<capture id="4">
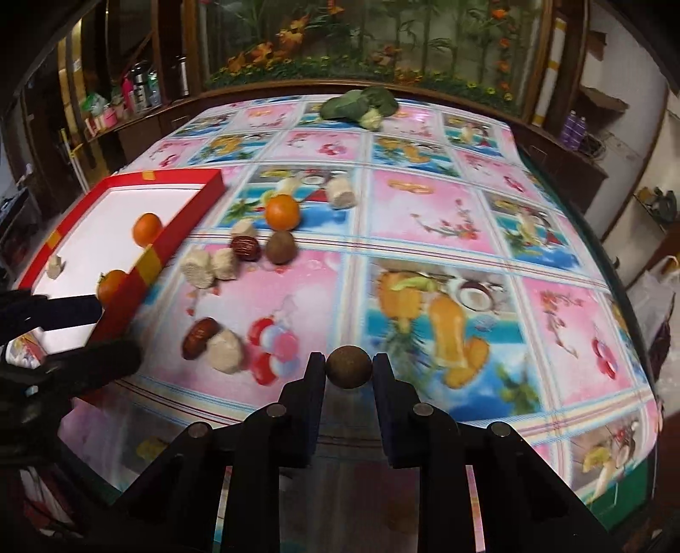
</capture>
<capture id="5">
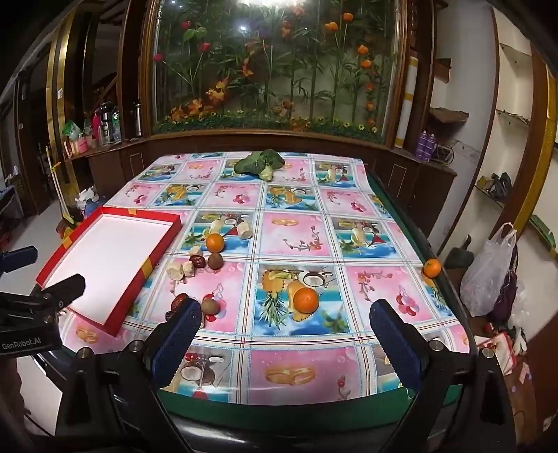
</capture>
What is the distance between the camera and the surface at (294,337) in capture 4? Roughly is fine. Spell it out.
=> sixteen centimetres
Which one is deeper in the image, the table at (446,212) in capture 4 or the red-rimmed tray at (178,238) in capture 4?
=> the table
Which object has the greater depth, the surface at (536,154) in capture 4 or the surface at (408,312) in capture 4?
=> the surface at (536,154) in capture 4
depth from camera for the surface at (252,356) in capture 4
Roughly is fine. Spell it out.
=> fifteen centimetres
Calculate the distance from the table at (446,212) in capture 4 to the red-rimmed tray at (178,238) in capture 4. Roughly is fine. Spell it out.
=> twenty-six centimetres
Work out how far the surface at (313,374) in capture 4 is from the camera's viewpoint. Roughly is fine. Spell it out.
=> ten centimetres
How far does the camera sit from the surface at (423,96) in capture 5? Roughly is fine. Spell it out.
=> one hundred five centimetres
